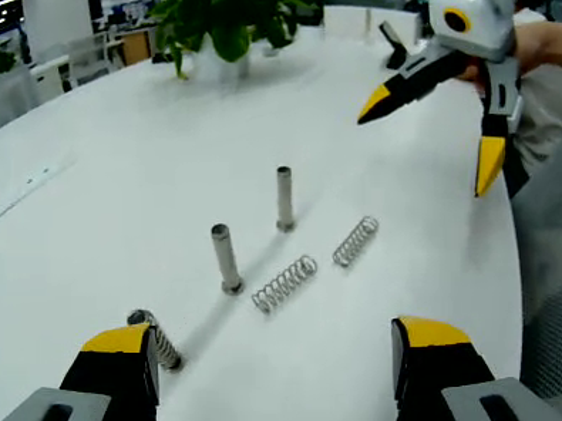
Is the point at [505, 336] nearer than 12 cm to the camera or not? no
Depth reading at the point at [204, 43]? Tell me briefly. It's roughly 56.5 cm from the lens.
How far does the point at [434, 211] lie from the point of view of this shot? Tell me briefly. About 27.4 cm from the camera.
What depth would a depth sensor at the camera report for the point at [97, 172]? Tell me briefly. That's 35.5 cm.
